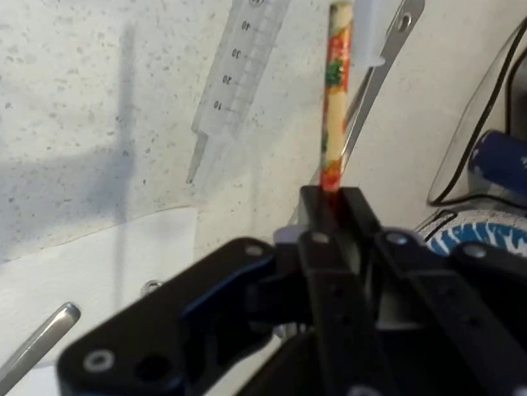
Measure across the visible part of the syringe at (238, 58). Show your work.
Real span ≈ 3.4 cm
Opposite edges: (216, 51), (265, 68)
Span in the image = √((265 − 216)² + (68 − 51)²) = 52 px
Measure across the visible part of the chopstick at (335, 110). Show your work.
Real span ≈ 6.3 cm
Opposite edges: (330, 191), (342, 0)
Span in the image = √((342 − 330)² + (191 − 0)²) = 191 px
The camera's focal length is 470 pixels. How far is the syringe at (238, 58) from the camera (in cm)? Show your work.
Distance = focal length × real span / span in the image = 470 × 3.4 / 52 = 30.7 cm
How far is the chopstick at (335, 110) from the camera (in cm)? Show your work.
Distance = focal length × real span / span in the image = 470 × 6.3 / 191 = 15.5 cm
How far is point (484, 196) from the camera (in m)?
0.755
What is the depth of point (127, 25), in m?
0.259
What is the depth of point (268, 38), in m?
0.294
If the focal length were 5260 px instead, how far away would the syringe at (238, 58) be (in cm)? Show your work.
Distance = focal length × real span / span in the image = 5260 × 3.4 / 52 = 343.9 cm
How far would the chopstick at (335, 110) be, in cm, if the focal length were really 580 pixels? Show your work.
Distance = focal length × real span / span in the image = 580 × 6.3 / 191 = 19.1 cm
